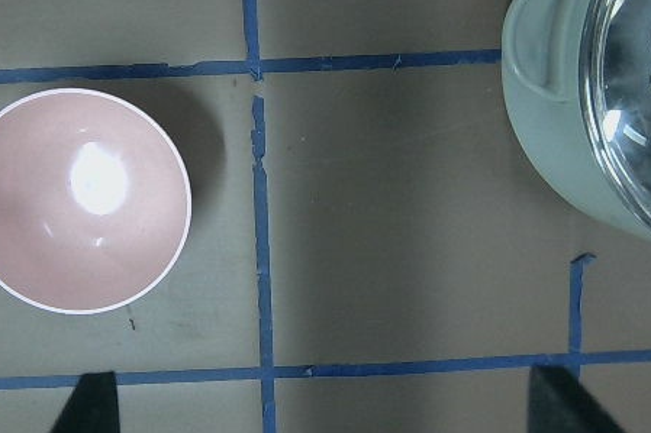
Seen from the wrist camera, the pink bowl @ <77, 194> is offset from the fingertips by 15.1cm to the left.
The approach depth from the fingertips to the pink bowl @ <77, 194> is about 33.2cm.
